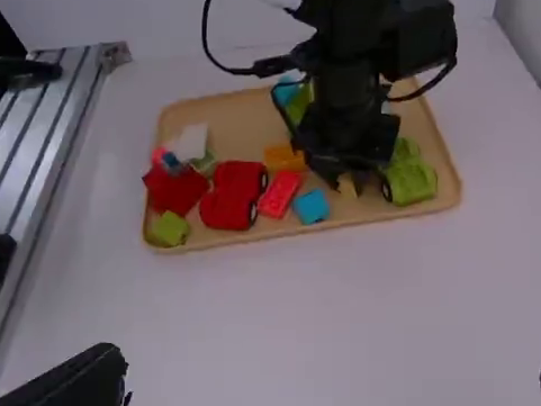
Input: How big is the gap between the gripper tips and the red toy car at [234, 196] in inches? Round it. Number only.
Output: 17
